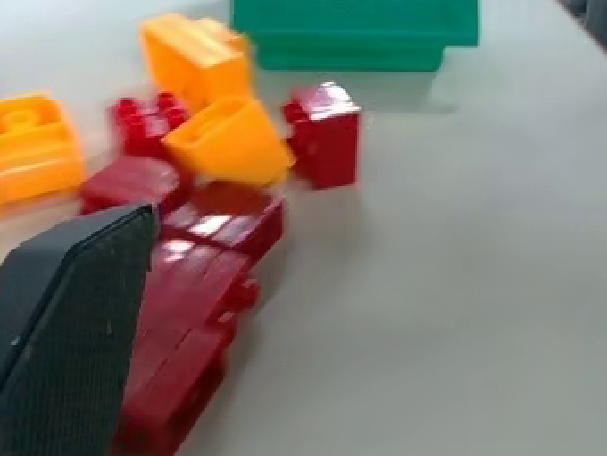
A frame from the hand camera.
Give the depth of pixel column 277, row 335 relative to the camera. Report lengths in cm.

22.8

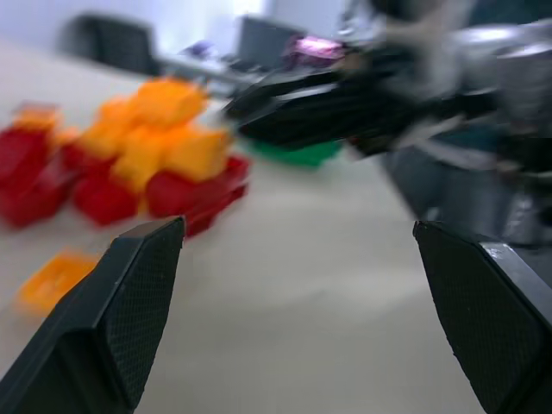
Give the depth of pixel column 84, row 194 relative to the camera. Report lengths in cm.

24.4

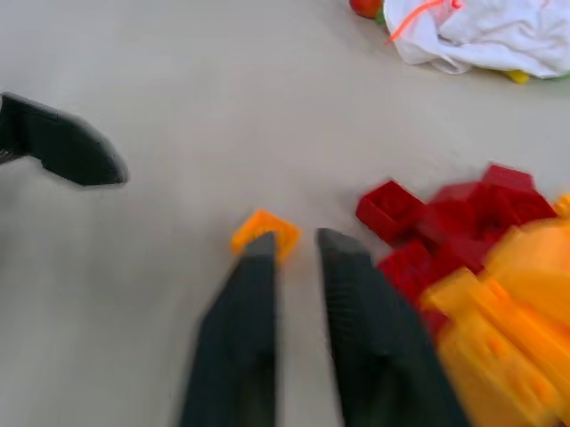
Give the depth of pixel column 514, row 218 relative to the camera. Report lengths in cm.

21.2

